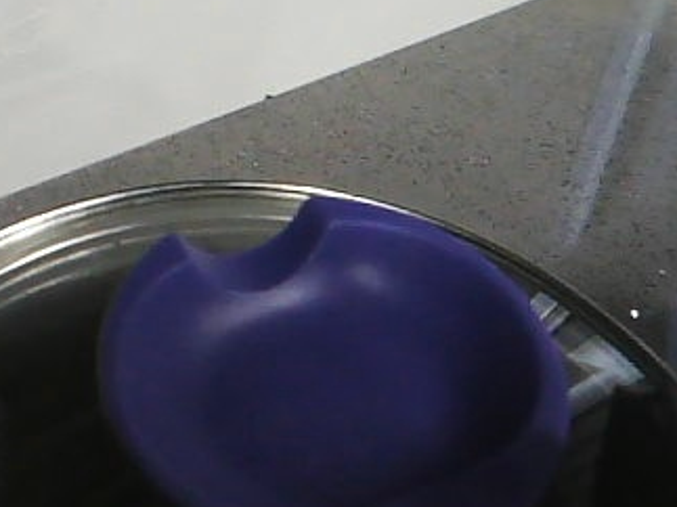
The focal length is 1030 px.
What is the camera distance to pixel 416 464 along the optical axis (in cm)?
13.6

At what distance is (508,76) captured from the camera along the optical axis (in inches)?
23.15

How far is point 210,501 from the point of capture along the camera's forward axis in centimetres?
12.3

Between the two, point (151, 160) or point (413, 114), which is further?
point (413, 114)

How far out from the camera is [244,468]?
13.1 centimetres

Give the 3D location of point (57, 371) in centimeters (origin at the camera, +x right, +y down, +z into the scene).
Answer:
(-5.4, 2.3, 20.0)

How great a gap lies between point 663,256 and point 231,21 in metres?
0.230

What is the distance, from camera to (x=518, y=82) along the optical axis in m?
0.584

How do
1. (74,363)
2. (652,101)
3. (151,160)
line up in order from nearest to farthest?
(74,363)
(151,160)
(652,101)

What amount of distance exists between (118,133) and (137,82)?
0.086 feet

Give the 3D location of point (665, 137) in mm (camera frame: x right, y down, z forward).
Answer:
(178, -64, 566)

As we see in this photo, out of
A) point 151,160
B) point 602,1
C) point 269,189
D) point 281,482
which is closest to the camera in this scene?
point 281,482

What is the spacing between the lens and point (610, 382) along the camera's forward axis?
20.4cm

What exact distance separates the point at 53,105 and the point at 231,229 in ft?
0.785

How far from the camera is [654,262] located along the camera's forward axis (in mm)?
483

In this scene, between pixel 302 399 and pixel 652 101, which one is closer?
pixel 302 399

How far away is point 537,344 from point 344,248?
32 millimetres

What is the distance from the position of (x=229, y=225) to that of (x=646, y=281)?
0.970 ft

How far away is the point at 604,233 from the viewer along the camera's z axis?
0.494 meters

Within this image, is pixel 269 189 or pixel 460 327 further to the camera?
pixel 269 189

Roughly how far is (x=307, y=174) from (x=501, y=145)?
0.111 metres

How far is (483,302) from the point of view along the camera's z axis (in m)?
0.150

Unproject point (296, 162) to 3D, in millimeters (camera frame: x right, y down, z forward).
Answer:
(-20, -44, 495)
